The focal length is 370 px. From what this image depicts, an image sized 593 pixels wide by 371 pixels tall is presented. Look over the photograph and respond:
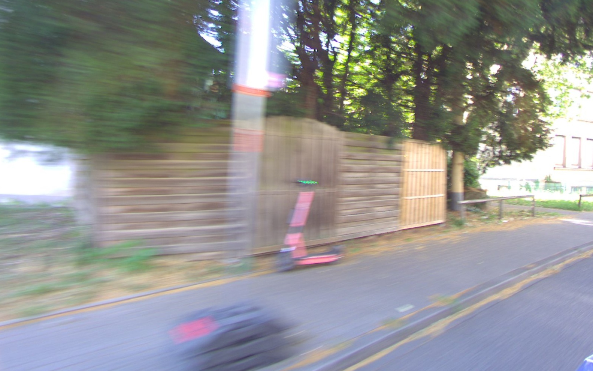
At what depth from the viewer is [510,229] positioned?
8.82 meters

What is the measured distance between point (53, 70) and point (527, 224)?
10.5m

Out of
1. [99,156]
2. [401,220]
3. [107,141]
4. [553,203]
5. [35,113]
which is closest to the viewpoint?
[35,113]

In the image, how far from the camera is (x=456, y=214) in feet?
33.1

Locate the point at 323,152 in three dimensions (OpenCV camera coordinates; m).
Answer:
(0.44, -0.51, 5.94)

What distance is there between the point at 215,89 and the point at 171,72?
52cm

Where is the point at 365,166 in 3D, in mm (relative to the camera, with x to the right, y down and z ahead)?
(1220, -325, 6592)

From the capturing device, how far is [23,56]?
347cm

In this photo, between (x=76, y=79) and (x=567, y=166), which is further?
(x=567, y=166)

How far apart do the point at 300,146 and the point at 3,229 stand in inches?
187

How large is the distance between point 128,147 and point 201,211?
118 cm

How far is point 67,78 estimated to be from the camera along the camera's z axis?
3595 mm

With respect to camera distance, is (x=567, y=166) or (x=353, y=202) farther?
(x=567, y=166)

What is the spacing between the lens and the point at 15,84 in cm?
336

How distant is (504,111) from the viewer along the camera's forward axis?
10161mm

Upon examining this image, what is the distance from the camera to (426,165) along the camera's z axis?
7917mm

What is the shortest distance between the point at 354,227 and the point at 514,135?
7.07 metres

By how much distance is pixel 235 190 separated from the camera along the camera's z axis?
505cm

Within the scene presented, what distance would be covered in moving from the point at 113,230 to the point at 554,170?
33288mm

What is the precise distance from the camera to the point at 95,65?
3558 mm

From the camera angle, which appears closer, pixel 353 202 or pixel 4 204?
pixel 353 202

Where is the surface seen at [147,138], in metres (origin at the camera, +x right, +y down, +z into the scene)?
(-1.72, -0.52, 4.28)

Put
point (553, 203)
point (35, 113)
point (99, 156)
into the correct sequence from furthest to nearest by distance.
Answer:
point (553, 203)
point (99, 156)
point (35, 113)
